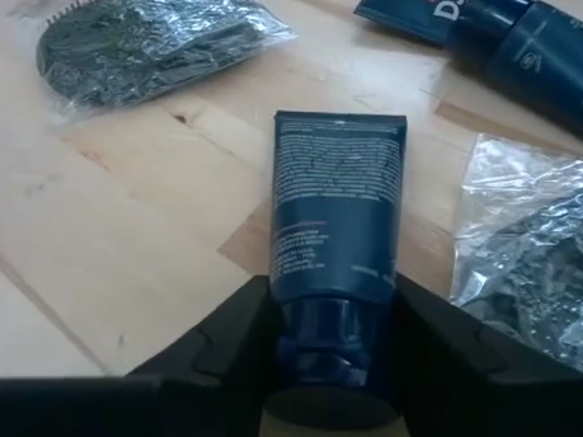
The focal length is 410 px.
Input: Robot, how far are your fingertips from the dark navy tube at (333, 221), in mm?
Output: 21 mm.
